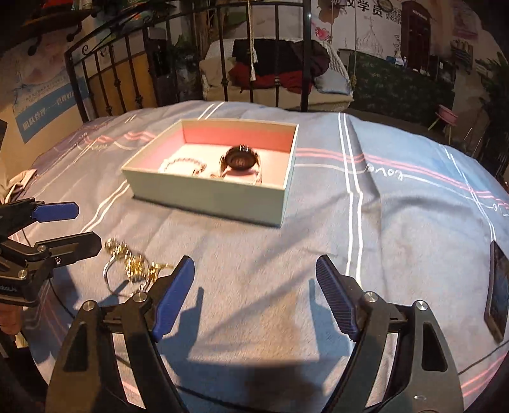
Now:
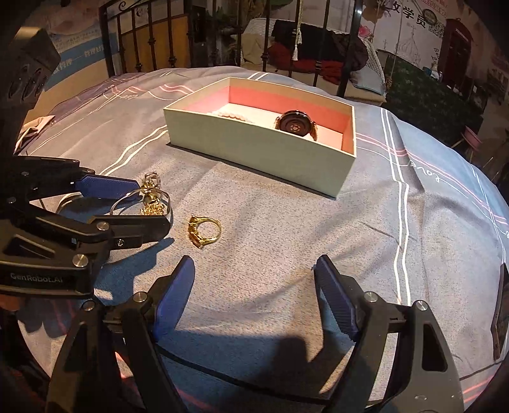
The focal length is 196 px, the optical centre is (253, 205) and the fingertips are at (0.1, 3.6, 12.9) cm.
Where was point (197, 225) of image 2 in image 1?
[157, 272]
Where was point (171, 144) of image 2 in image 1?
[135, 197]
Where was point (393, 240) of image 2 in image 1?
[339, 258]
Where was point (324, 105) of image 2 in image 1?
[269, 132]
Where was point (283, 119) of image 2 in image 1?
[227, 156]
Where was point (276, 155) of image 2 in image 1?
[216, 200]
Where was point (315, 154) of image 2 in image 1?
[251, 194]
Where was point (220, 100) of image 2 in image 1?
[175, 144]
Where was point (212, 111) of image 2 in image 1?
[165, 160]
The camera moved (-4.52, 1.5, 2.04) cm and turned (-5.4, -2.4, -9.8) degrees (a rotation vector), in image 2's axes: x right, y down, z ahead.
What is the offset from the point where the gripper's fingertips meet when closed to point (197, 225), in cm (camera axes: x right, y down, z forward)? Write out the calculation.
In image 1: (157, 272)
Lens distortion: too large to triangulate
Depth ≈ 14.0 cm
Right of the camera ≈ -4.2 cm
Down from the camera ≈ 1.5 cm
From the fingertips = (right, down, depth) - fingertips = (-4.2, 1.5, 14.0) - (0.1, 3.6, 12.9) = (-4.3, -2.1, 1.1) cm
Between the fingers? no
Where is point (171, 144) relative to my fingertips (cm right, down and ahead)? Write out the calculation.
In image 1: (135, 197)
Lens distortion: too large to triangulate
Depth ≈ 21.3 cm
Right of the camera ≈ -9.9 cm
Down from the camera ≈ -7.3 cm
From the fingertips = (right, down, depth) - fingertips = (-9.9, -7.3, 21.3) - (0.1, 3.6, 12.9) = (-10.0, -10.9, 8.4) cm
Between the fingers? no
